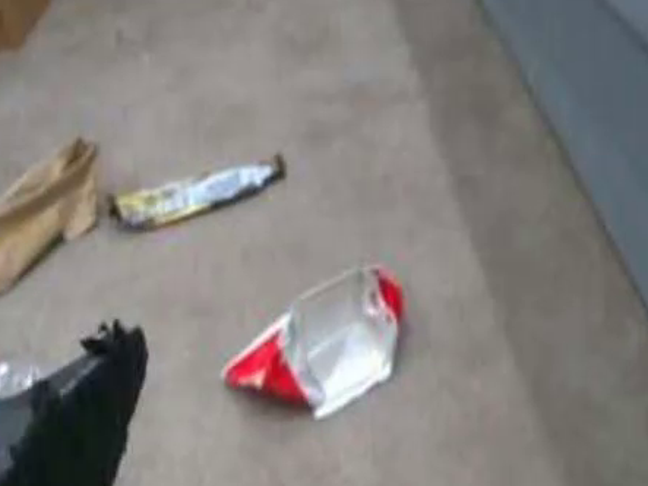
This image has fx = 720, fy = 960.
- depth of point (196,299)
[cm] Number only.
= 71.5
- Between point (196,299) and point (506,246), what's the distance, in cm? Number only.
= 30.7
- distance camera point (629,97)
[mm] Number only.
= 563
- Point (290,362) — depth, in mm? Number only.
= 558
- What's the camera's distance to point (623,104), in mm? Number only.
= 577
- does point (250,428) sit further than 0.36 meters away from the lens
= Yep
